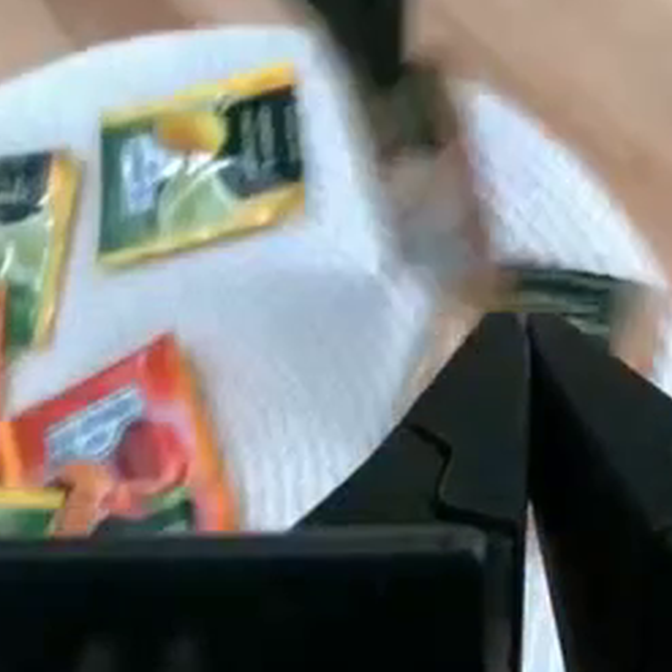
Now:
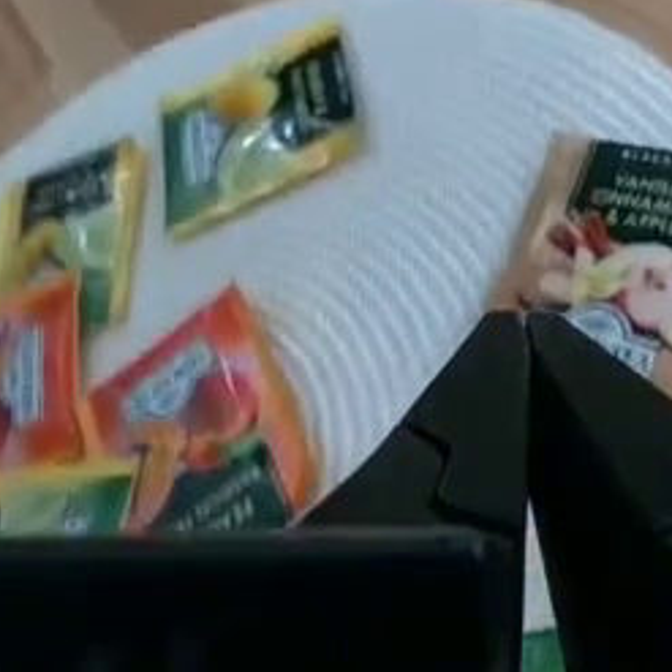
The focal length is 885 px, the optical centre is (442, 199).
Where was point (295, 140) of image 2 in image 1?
[240, 188]
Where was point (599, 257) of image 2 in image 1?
hidden
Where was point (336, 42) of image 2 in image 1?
[289, 90]
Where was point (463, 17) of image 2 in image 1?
hidden
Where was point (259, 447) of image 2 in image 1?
[187, 502]
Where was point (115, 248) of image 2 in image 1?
[43, 267]
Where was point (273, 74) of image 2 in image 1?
[222, 111]
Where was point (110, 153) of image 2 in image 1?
[43, 160]
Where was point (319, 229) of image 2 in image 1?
[257, 286]
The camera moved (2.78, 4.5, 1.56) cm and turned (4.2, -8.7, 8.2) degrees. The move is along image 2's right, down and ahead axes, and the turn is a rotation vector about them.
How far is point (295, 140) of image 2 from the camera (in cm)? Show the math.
In image 1: (240, 188)
Lens distortion: small
Without the rotation = (240, 188) rotated by (-4.2, 8.7, -8.2) degrees = (382, 271)
Disparity in y = 271 - 140 = 131 px
Pixels from centre = 271 - 199 = 72 px
Depth = (focal length * move down - pixels from centre * move ahead) / disparity = (885 * 4.5 - 72 * 1.56) / 131 = (3982.5 - 112.32) / 131 = 3870.18 / 131 = 29.5 cm
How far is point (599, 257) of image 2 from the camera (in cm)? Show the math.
In image 1: hidden, so can't triangulate
Estimated depth ≈ 22.3 cm
